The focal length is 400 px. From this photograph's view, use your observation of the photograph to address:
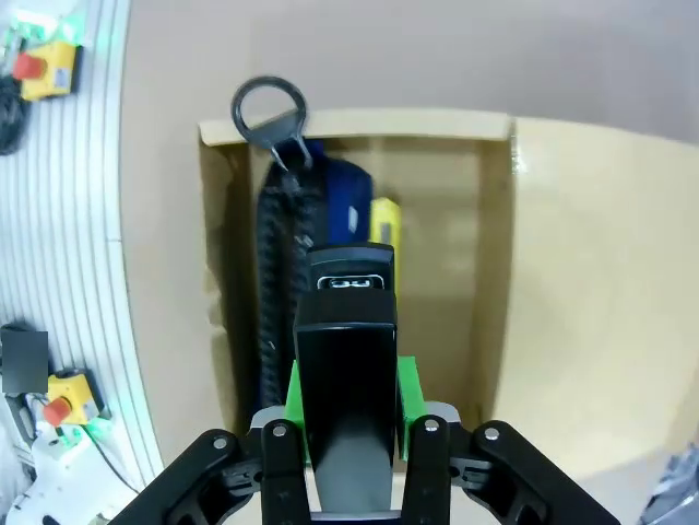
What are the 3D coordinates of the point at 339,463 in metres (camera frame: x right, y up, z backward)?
(-0.003, -0.064, -0.121)

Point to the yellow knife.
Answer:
(382, 232)

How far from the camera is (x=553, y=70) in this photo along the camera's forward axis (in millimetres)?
257

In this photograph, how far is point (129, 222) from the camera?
322 millimetres

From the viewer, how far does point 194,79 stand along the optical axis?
0.288 m

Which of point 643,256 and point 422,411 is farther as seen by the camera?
point 643,256

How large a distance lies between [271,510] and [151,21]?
0.381 m

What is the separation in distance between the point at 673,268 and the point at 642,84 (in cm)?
17.3

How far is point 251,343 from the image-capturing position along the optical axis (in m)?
0.308

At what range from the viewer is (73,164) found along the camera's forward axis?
1.514 ft

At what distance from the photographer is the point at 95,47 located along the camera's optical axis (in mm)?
418

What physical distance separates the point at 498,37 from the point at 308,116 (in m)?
0.177

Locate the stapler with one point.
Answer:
(346, 362)

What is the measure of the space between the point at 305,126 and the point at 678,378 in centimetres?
30.9

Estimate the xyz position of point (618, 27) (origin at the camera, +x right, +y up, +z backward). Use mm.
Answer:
(233, 210, -238)

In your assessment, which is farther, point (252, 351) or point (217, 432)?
point (252, 351)

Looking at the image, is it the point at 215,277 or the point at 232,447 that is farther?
the point at 215,277

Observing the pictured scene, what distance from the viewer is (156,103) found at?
29.6 cm

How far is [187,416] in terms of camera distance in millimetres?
362
